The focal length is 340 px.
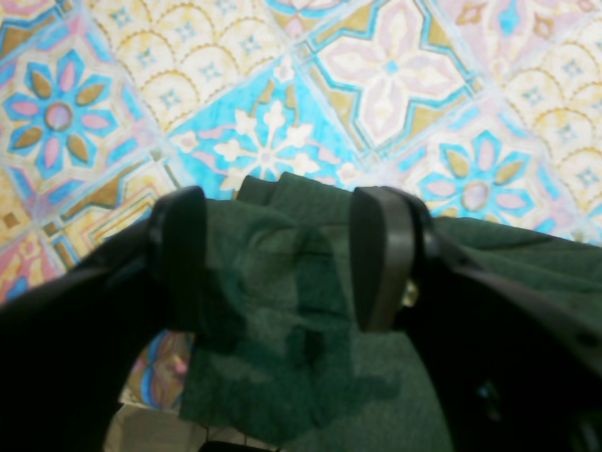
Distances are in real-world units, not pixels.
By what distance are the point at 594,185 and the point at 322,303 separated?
172 millimetres

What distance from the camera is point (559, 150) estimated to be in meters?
0.201

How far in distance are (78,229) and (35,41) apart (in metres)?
0.117

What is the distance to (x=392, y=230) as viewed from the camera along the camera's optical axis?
0.079m

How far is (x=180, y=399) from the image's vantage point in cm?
18.8

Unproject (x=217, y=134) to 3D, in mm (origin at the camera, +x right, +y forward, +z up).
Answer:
(-49, 198, 54)

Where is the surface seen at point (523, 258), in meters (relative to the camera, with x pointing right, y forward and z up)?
(0.119, 0.186, -0.017)

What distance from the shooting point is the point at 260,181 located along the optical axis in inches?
7.21

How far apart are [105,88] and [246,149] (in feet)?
0.301

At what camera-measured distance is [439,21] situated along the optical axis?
0.204m

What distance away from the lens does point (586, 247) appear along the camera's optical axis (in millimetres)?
189

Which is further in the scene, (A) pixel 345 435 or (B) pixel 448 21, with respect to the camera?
(B) pixel 448 21

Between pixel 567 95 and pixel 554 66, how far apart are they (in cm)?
1.9

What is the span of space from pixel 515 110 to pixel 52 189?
10.75 inches

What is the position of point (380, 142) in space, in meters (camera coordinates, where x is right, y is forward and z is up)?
(0.046, 0.200, 0.049)

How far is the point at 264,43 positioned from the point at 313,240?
0.121 m

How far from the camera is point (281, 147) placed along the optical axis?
19.9cm

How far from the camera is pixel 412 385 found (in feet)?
0.576

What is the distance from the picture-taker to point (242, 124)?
0.199m
